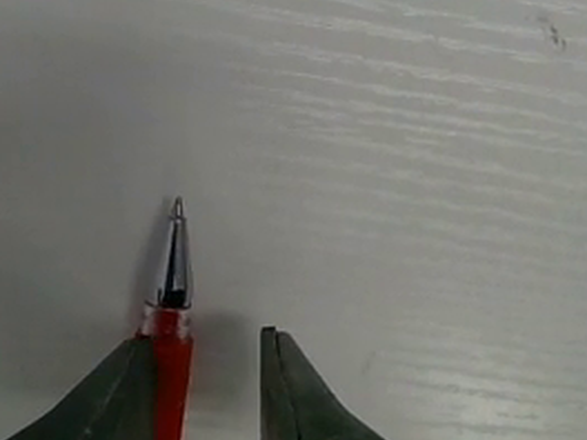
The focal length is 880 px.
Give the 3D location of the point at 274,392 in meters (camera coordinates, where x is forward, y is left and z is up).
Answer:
(0.120, 0.003, -0.024)

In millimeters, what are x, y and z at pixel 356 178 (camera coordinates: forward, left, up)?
(157, -11, 7)

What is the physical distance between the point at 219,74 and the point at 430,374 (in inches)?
2.72

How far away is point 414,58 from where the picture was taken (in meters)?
0.152

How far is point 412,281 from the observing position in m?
0.163

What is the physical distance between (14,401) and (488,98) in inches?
4.00

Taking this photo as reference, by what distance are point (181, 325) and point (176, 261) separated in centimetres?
1.2

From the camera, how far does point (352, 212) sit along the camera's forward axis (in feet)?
0.519

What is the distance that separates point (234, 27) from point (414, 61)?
3.1 centimetres

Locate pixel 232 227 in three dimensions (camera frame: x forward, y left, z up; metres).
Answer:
(0.156, 0.011, -0.001)

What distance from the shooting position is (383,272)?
0.162 m

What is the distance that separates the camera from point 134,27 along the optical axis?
5.71 inches

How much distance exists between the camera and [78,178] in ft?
0.493

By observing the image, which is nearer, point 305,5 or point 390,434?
point 305,5

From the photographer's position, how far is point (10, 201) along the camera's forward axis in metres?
0.150

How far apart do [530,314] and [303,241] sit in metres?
0.046

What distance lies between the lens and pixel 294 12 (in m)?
0.148

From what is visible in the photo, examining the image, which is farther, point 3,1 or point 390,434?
point 390,434

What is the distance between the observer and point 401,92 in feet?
0.504
